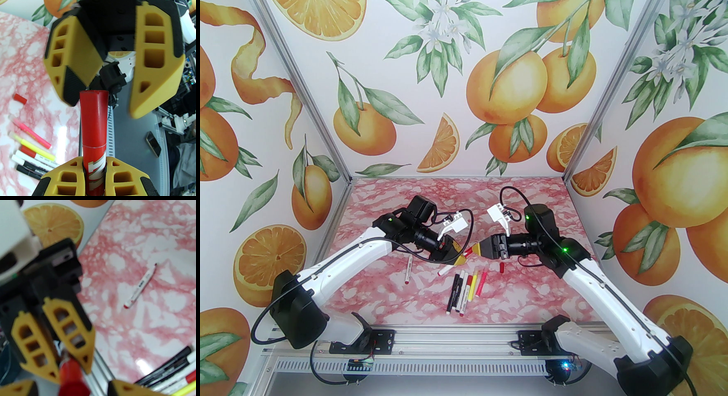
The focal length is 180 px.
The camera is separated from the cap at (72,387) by 8 centimeters.
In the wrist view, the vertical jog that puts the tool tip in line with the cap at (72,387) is 1 centimeter up.
